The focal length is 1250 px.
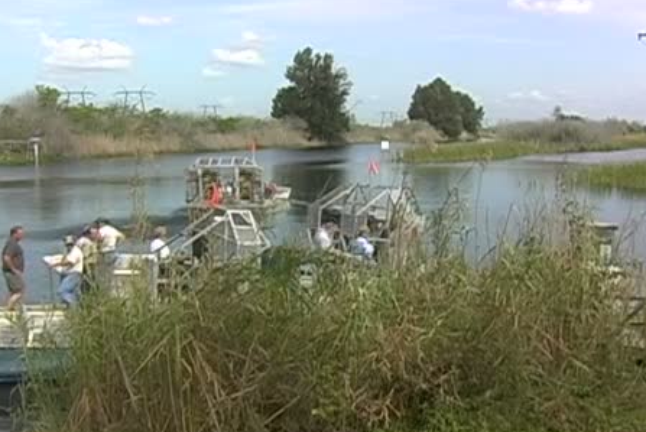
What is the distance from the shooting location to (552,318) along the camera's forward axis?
1020 cm

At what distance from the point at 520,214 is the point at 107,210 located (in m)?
34.8

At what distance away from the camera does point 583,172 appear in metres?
14.9

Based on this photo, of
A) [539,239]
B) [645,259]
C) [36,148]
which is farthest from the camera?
[36,148]

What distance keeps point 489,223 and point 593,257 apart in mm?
1006

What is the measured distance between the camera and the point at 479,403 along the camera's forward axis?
9.70 m

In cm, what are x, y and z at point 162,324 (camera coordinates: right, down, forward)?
(-115, 77, 890)

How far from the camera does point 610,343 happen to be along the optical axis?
10382mm

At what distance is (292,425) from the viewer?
9121mm

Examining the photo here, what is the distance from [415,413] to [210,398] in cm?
170

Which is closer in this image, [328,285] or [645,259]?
[328,285]

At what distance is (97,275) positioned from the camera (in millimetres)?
9999

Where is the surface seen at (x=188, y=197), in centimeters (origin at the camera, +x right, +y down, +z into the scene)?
(-419, -59, 3888)

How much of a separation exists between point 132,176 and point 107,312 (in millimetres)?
2113

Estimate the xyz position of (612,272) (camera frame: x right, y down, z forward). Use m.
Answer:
(2.47, 0.48, 10.71)

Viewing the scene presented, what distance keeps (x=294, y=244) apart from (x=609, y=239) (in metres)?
3.10

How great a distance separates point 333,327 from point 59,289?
5669 millimetres

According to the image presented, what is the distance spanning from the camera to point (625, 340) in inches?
417

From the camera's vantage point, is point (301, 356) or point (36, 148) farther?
point (36, 148)

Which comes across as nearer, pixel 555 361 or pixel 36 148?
pixel 555 361

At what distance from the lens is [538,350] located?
32.9 feet

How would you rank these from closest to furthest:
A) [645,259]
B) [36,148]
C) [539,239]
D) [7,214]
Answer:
[539,239], [645,259], [7,214], [36,148]

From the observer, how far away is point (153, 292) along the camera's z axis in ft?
30.3
